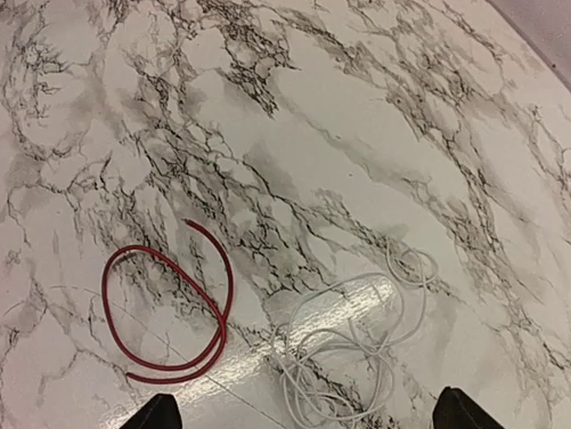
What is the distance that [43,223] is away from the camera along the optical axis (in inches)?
10.51

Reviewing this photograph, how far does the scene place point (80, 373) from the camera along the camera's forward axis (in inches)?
8.95

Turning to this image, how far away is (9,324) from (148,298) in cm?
11.7

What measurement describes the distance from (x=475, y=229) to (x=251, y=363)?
0.191 m

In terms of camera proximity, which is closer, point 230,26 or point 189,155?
point 189,155

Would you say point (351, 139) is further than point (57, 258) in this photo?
Yes

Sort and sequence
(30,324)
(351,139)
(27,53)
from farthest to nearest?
(27,53), (351,139), (30,324)

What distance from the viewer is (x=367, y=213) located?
0.913 ft

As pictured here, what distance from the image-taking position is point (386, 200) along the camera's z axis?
283mm

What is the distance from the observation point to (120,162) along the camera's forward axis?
0.944ft

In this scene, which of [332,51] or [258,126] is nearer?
[258,126]

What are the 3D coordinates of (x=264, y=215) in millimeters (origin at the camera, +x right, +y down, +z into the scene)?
(-14, 0, 275)

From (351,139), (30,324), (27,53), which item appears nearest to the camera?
(30,324)

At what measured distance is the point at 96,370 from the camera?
0.229 metres

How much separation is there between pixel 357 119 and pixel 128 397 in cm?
26.8

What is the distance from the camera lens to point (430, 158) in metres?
0.298

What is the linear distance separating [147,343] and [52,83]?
26.1 cm

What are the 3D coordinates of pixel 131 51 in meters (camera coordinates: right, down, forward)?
(-0.148, -0.154, 0.334)

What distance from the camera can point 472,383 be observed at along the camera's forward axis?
23.2 centimetres

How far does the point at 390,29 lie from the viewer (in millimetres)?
355

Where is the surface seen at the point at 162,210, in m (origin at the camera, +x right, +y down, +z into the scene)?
(-0.089, -0.003, 0.274)

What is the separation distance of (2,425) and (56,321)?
95 millimetres

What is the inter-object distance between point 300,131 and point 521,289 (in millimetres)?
212
